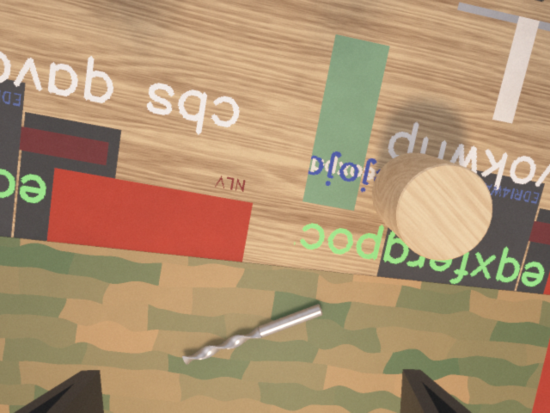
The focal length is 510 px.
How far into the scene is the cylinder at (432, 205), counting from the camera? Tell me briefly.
Depth: 0.229 metres.
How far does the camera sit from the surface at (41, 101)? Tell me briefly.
Somewhere near 0.269 metres.
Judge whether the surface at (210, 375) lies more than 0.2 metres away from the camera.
Yep.
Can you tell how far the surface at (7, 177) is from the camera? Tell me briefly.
0.277 metres.
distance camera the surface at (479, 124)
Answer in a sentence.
It's 0.276 metres away.
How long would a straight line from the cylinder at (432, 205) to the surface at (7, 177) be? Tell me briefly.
~0.219 metres
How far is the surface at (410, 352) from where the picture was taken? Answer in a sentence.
The camera is 0.302 metres from the surface at (410, 352).
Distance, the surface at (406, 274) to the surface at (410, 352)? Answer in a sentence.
I get 0.049 metres.
